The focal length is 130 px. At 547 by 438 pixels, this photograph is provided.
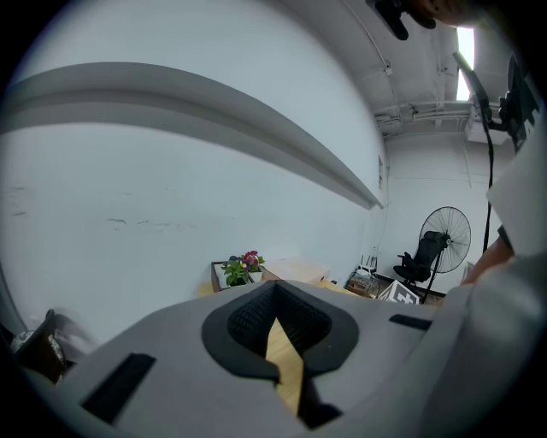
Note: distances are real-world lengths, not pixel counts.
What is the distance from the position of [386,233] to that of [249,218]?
108.53 inches

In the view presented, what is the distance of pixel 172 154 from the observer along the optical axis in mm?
367

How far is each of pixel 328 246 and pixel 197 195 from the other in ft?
3.506

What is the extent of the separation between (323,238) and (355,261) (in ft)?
3.819

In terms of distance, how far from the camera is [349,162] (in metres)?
0.845

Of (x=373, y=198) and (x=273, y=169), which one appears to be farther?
(x=373, y=198)

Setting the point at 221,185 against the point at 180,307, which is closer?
the point at 180,307

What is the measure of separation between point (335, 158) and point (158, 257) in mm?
1044

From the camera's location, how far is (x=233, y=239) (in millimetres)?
562

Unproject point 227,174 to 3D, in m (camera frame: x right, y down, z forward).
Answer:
(-0.193, -0.183, 0.508)

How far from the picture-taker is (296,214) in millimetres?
783

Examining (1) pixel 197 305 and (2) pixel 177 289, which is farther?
(2) pixel 177 289

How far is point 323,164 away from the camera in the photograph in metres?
0.873

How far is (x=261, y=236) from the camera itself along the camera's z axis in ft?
2.131

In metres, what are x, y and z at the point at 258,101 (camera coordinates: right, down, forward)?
(-0.057, -0.428, 0.373)

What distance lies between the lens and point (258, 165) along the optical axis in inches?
23.10

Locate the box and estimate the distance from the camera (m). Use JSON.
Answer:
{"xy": [295, 272], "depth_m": 0.597}

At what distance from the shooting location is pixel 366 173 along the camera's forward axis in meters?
1.128
